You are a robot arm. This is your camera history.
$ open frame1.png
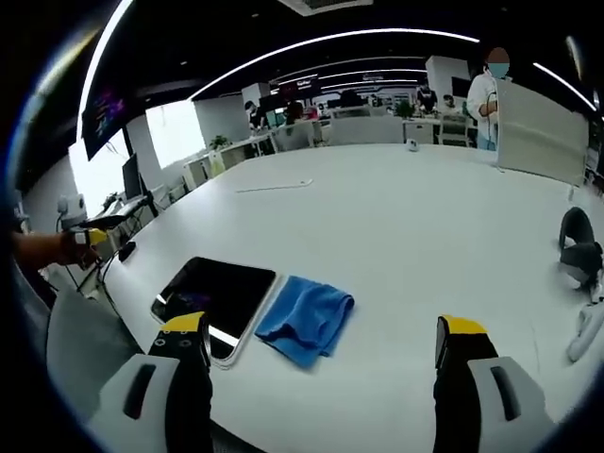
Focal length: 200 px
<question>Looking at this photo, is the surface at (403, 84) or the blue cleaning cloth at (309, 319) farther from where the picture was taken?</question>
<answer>The surface at (403, 84) is farther.</answer>
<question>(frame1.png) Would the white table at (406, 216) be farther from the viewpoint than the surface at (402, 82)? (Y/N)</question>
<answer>N</answer>
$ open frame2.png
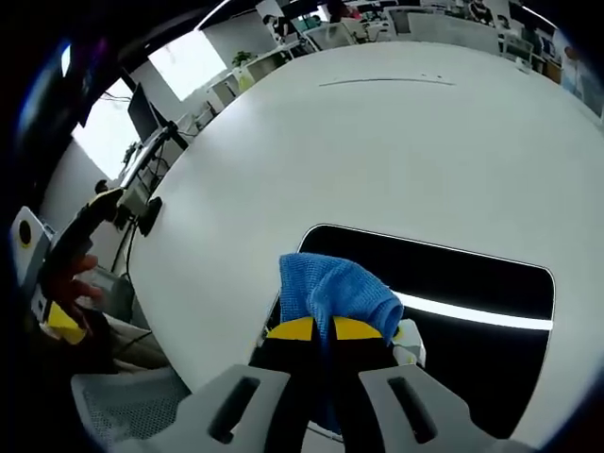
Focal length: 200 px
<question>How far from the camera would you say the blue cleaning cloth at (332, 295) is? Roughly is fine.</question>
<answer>The depth is 11 cm.</answer>
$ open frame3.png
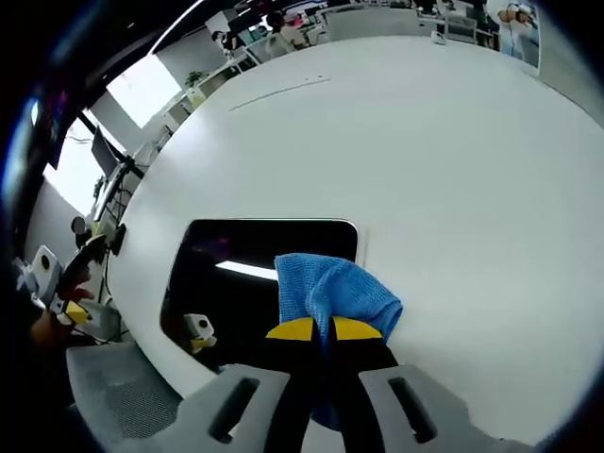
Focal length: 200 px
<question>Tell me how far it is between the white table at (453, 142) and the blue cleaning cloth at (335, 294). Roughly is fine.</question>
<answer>Somewhere around 21 cm.</answer>
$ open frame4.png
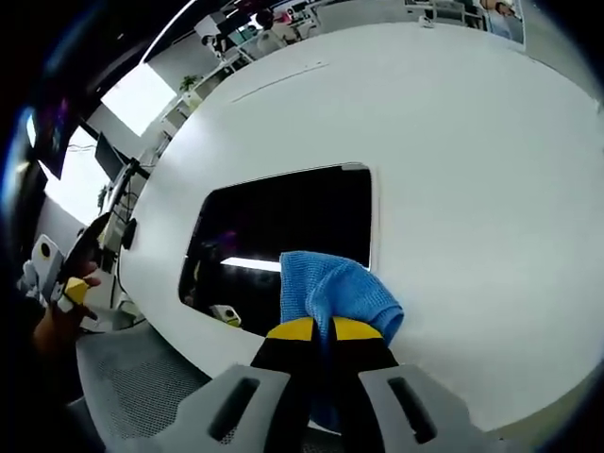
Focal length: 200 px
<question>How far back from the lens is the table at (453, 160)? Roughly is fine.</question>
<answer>Maybe 14 cm.</answer>
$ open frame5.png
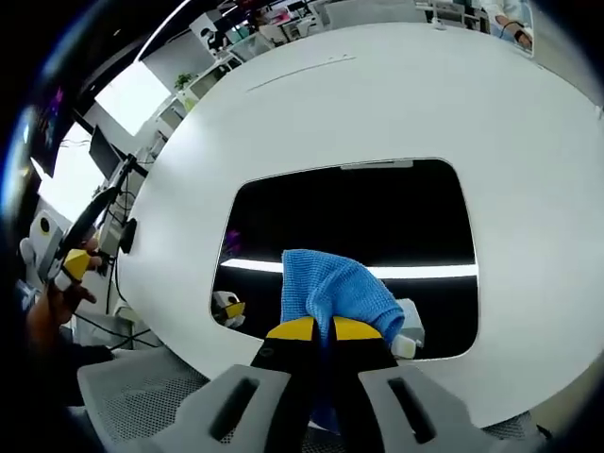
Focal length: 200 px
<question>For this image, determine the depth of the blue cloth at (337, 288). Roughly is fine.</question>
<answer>11 cm from the camera.</answer>
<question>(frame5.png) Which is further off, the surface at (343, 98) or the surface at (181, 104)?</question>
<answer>The surface at (181, 104) is the more distant one.</answer>
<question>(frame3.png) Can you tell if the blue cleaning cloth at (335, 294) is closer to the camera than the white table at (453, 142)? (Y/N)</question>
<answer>Y</answer>
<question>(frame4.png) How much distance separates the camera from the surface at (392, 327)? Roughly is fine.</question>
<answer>10 cm, roughly.</answer>
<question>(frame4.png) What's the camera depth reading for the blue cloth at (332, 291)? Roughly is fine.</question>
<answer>I'd say 11 cm.</answer>
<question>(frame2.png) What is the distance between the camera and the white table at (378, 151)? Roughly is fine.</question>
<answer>20 cm or so.</answer>
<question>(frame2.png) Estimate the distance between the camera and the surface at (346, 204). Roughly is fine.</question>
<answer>The surface at (346, 204) sits about 18 cm away.</answer>
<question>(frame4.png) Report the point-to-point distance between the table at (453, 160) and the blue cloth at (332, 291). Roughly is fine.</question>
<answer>The distance is about 16 cm.</answer>
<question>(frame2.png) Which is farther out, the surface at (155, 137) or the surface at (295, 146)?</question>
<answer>My answer is the surface at (155, 137).</answer>
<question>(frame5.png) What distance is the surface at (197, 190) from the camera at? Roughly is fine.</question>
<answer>Somewhere near 28 cm.</answer>
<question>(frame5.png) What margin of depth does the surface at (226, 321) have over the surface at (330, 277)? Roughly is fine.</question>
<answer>5 cm farther.</answer>
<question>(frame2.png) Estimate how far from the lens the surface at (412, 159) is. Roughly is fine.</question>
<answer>Maybe 18 cm.</answer>
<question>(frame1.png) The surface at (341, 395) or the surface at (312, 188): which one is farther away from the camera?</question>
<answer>The surface at (312, 188) sits farther back.</answer>
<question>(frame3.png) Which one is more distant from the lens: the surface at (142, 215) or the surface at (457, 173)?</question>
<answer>That would be the surface at (142, 215).</answer>
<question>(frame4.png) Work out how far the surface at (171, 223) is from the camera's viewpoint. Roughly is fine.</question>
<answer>Maybe 30 cm.</answer>
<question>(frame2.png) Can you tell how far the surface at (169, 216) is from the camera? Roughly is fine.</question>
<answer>Around 34 cm.</answer>
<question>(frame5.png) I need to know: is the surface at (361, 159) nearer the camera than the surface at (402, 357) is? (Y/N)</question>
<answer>N</answer>
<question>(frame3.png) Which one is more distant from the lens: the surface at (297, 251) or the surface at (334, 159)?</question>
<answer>The farther one is the surface at (334, 159).</answer>
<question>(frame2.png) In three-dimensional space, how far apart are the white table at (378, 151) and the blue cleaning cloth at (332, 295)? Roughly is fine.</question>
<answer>My estimate is 17 cm.</answer>
